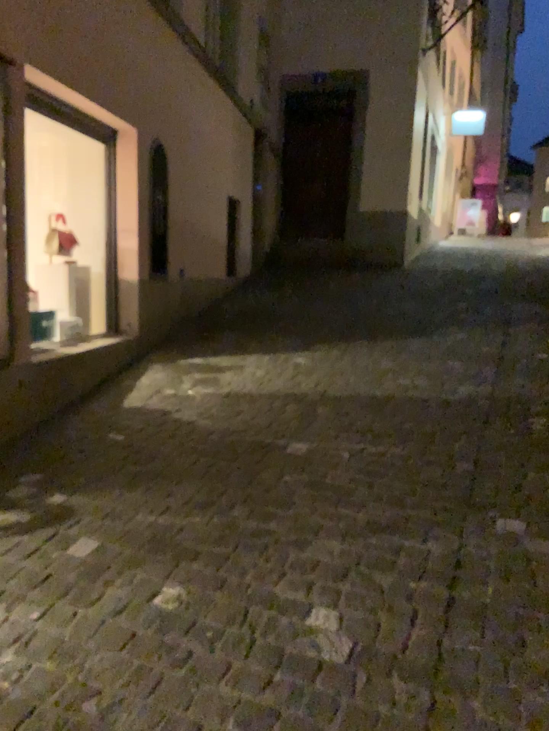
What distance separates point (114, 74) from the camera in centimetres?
404

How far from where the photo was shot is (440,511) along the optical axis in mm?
2434

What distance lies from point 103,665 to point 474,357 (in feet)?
11.8

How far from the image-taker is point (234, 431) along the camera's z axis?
3.20 m

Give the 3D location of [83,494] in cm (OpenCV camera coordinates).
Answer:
(-78, 56, 252)

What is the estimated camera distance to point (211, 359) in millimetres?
4465

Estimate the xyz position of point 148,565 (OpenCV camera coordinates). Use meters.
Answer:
(-0.42, 0.70, 2.06)

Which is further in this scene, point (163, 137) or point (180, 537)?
point (163, 137)

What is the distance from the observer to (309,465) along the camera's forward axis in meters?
2.82

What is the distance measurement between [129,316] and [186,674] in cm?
339

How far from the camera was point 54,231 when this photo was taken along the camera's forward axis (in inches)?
172

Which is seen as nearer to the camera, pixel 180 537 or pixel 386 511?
pixel 180 537

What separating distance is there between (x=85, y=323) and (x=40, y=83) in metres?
1.67

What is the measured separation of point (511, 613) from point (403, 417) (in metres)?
1.61

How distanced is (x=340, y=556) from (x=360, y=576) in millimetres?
123

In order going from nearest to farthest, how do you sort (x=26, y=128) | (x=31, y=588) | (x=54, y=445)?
(x=31, y=588)
(x=54, y=445)
(x=26, y=128)

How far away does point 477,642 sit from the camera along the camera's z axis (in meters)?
1.74

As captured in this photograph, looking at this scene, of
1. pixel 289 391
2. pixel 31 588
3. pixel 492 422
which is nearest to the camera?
pixel 31 588

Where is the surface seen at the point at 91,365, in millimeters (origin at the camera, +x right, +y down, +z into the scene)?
(-1146, 51, 3885)

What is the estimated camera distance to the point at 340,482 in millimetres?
2664

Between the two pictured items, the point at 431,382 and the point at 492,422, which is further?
the point at 431,382

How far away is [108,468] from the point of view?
2.76 meters

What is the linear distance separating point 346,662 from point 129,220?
146 inches
